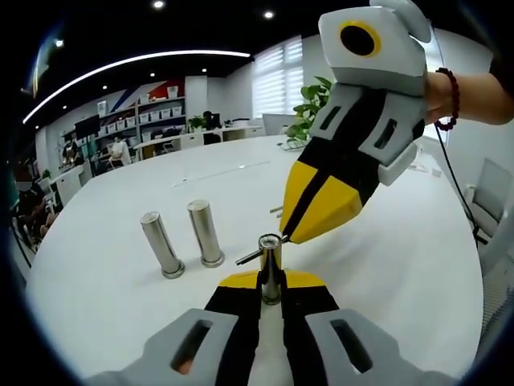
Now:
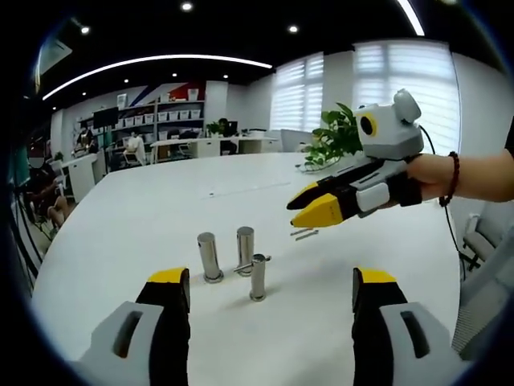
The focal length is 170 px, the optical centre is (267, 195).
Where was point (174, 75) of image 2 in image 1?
[152, 74]
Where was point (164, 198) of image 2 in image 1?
[137, 191]
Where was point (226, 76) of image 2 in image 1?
[204, 70]
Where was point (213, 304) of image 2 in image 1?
[171, 305]
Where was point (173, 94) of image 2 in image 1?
[153, 94]
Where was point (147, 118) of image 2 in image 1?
[129, 122]
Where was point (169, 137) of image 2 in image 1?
[152, 138]
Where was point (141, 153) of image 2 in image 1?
[126, 157]
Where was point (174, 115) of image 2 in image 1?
[156, 115]
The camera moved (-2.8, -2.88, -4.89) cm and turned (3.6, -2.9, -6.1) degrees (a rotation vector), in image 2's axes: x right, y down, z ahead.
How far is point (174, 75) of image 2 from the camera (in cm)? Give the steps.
In image 1: (152, 74)
Lens distortion: too large to triangulate
Depth by eye ~ 385.8 cm
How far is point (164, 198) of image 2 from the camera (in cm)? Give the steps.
In image 1: (137, 191)
Lens distortion: too large to triangulate
Depth by eye ~ 40.6 cm
